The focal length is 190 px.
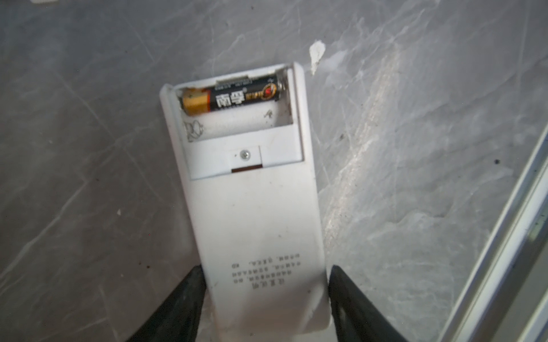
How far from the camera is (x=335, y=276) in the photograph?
0.292 feet

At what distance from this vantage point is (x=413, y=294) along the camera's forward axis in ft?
0.369

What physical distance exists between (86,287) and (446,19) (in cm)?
23.0

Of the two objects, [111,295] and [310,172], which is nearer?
[310,172]

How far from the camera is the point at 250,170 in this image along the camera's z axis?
0.268 feet

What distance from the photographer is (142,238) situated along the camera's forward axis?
0.107 meters

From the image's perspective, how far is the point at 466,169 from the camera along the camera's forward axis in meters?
0.100

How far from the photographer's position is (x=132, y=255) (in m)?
0.108

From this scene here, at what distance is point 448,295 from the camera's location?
112mm

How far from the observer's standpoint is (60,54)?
91 millimetres

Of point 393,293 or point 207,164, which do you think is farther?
point 393,293

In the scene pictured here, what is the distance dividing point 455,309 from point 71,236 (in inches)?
8.92

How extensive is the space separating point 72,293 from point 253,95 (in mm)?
150

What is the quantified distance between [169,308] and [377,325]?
0.069 metres

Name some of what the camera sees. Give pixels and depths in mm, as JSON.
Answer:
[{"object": "remote", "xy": [251, 207], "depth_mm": 84}, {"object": "seated battery", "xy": [234, 96], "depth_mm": 82}]

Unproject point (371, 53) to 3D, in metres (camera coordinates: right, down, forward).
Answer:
(0.049, -0.050, 0.091)

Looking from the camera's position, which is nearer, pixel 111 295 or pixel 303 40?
pixel 303 40

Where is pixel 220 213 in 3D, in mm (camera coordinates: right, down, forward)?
(-20, 19, 84)
